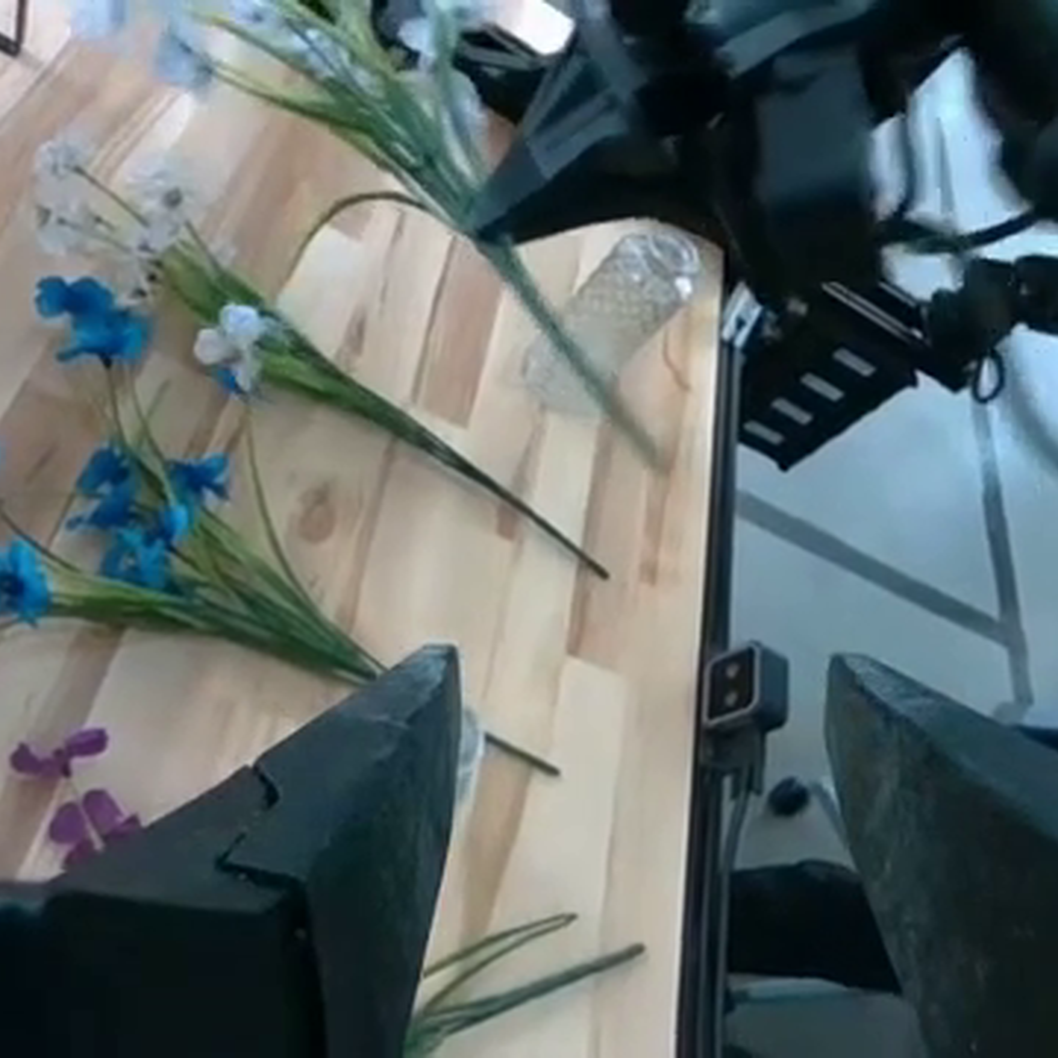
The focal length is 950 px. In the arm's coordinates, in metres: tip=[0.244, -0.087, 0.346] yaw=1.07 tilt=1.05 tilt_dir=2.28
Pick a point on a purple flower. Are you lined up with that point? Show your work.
Purple flower: at (45, 765)
Going straight down, the gripper lands at: (116, 1028)
Gap right in the picture ≈ -0.052 m
Gap up in the picture ≈ 0.088 m
Picture right, in the arm's axes = (cos(yaw), sin(yaw)) = (cos(1.07), sin(1.07)) = (0.480, 0.877)
Picture up, in the arm's axes = (-sin(yaw), cos(yaw)) = (-0.877, 0.480)
Move = gap right × picture right + gap up × picture up = -0.052 × (0.480, 0.877) + 0.088 × (-0.877, 0.480) = (-0.102, -0.003) m
Goal = tip + move = (0.244, -0.087) + (-0.102, -0.003) = (0.142, -0.090) m
Distance to move = √((-0.102)² + (-0.003)²) = 0.102 m
Lined up (within 0.02 m)? 0.102 ≥ 0.02, so no
